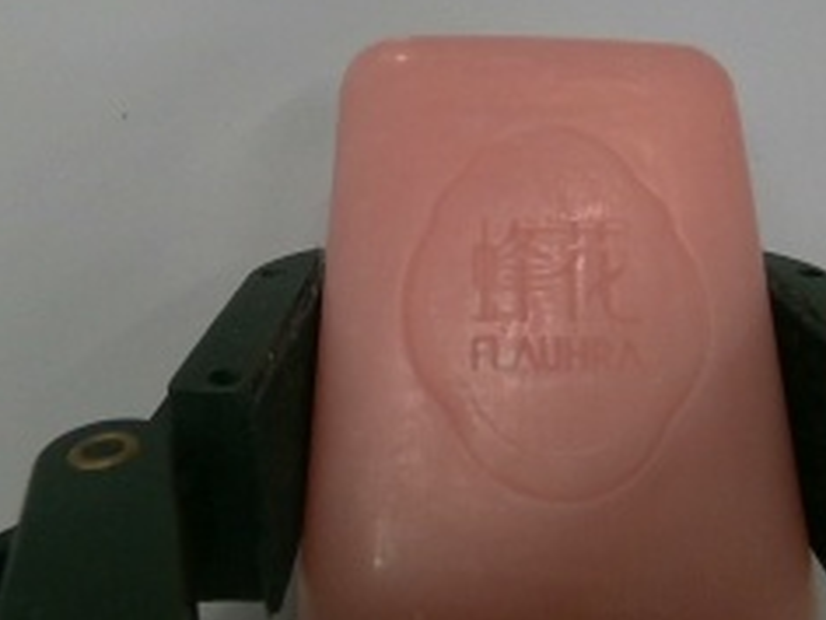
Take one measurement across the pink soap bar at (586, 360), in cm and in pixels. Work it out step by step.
Physical size ~ 4.9 cm
Edges: (320, 360), (775, 360)
Apparent size = 775 - 320 = 455 px
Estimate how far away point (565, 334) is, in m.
0.079
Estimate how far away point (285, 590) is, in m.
0.077
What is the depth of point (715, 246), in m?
0.084
